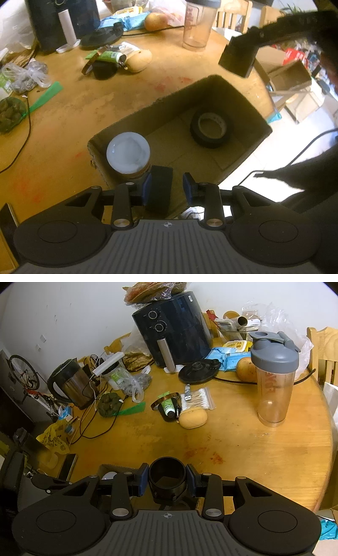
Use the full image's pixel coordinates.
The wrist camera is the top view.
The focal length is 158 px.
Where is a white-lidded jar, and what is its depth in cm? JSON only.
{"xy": [128, 155], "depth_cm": 18.6}
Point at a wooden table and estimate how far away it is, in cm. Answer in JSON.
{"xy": [89, 109], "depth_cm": 28.8}
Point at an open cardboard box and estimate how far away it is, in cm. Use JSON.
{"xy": [243, 99], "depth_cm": 22.5}
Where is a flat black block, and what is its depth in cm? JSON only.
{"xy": [159, 191], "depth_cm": 21.4}
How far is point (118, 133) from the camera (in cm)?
20.5
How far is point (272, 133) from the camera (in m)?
1.199
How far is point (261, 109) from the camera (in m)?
0.323
